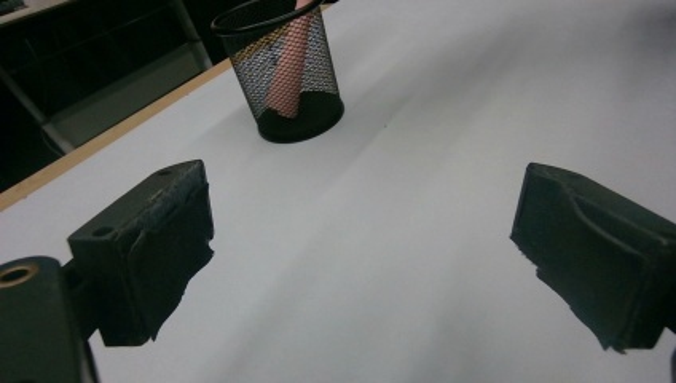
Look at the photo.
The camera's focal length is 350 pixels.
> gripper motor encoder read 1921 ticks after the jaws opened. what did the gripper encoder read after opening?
1921 ticks
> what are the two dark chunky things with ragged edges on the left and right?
the gripper's jaws
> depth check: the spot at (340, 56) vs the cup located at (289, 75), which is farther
The spot at (340, 56).
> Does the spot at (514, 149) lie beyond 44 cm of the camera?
No.
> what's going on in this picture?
a gripper with two dark, worn jaws is open above a white tabletop, with a black mesh holder containing something pinkish near the far edge.
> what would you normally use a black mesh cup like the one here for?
it's normally used to hold pens, pencils and other desk supplies.
